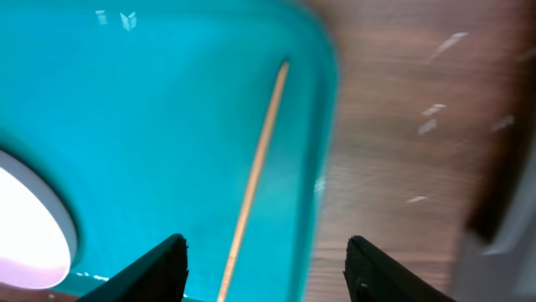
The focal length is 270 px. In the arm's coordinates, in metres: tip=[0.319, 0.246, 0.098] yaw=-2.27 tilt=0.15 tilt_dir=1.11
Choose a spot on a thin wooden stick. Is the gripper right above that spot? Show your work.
Thin wooden stick: pixel (266, 130)
Going straight down, the gripper lands at: (288, 136)
Offset right in the picture ≈ -0.015 m
Offset up in the picture ≈ 0.003 m
Picture right, in the arm's axes = (cos(yaw), sin(yaw)) = (cos(-2.27), sin(-2.27)) = (-0.644, -0.765)
Picture up, in the arm's axes = (-sin(yaw), cos(yaw)) = (0.765, -0.644)
Move = offset right × picture right + offset up × picture up = -0.015 × (-0.644, -0.765) + 0.003 × (0.765, -0.644) = (0.012, 0.010) m
Goal = tip + move = (0.319, 0.246) + (0.012, 0.010) = (0.331, 0.256) m
Length of the move = √(0.012² + 0.010²) = 0.016 m
Lined up (within 0.02 m)? 0.016 < 0.02, so yes
